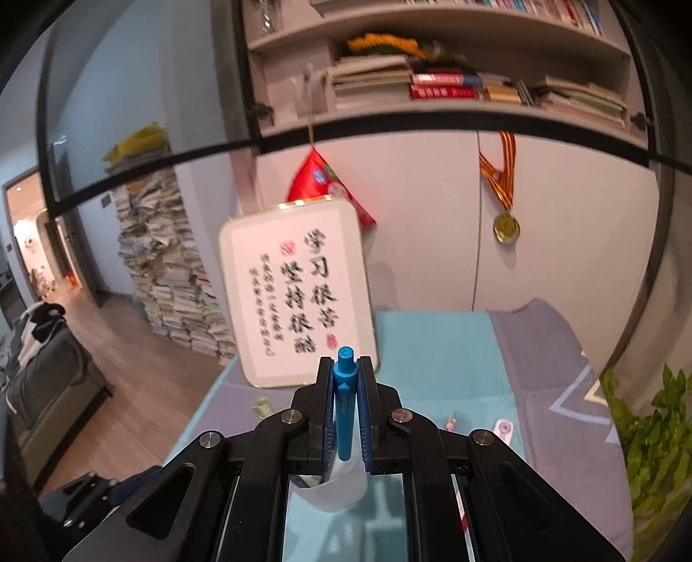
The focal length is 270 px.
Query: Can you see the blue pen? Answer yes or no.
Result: Yes.
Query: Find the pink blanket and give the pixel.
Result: Not found.
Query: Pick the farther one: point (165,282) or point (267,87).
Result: Point (165,282).
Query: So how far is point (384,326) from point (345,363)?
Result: Roughly 33.7 cm.
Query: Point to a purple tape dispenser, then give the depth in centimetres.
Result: No purple tape dispenser visible.
